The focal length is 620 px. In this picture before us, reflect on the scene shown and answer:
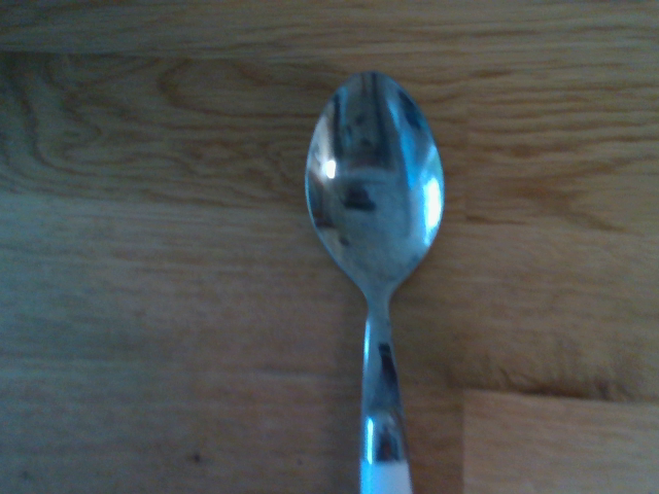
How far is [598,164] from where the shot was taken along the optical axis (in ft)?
0.641

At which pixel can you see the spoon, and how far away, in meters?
(380, 206), 0.183 meters

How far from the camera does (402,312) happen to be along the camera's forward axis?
191 mm

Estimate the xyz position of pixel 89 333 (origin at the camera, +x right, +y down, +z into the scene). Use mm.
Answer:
(-76, 29, 199)

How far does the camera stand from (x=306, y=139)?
205 millimetres

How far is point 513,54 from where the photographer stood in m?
0.205

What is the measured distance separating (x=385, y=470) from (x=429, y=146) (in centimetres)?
9.2

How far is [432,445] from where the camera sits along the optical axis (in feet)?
0.607

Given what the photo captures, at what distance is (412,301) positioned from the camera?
0.191m

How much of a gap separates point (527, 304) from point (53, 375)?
14.9cm

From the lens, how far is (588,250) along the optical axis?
0.191 metres

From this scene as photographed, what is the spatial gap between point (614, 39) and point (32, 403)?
21.8 cm

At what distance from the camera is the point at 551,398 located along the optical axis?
18.4cm

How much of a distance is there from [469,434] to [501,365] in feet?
0.074

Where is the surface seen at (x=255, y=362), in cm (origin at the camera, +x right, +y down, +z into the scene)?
(-2.3, 3.8, 19.3)
